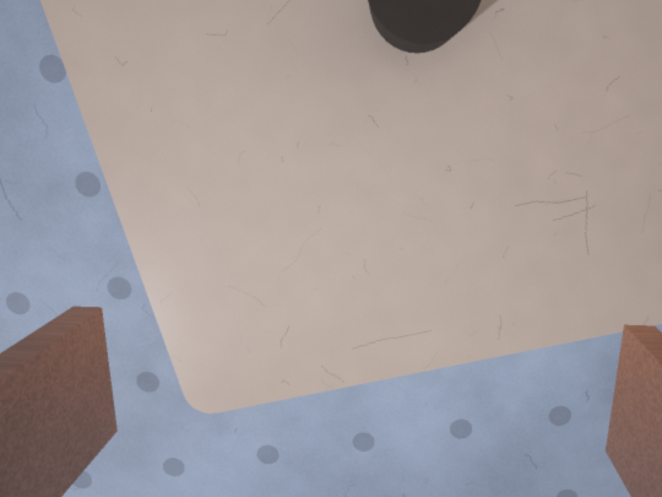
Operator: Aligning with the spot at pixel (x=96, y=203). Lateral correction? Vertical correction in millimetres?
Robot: 123 millimeters to the left / 2 millimeters up
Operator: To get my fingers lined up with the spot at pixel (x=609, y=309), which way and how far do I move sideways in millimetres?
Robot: 99 millimeters to the right
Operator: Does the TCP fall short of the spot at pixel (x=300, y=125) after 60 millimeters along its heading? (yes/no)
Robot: yes
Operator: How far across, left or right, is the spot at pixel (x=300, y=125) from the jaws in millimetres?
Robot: 34 millimeters to the left
